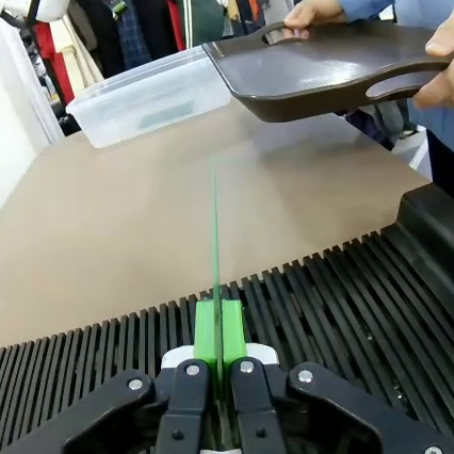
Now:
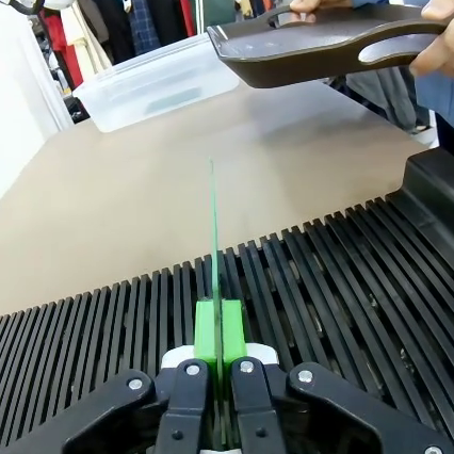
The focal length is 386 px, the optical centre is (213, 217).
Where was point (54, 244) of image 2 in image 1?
[56, 269]
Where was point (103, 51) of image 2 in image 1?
[92, 59]
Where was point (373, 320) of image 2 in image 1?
[368, 352]
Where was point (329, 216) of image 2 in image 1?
[328, 250]
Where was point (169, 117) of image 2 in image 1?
[163, 134]
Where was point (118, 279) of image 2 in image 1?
[126, 311]
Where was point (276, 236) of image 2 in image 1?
[277, 269]
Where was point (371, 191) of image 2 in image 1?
[366, 221]
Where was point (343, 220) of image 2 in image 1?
[341, 254]
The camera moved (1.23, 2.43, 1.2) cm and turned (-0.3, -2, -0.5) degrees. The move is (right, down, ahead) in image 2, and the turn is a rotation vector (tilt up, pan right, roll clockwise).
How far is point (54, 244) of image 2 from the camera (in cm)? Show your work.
Match in image 1: (56, 269)
Lens distortion: too large to triangulate
Depth ≈ 39.3 cm
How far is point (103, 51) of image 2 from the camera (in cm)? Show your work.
Match in image 1: (92, 59)
Lens distortion: too large to triangulate
Depth ≈ 175.1 cm
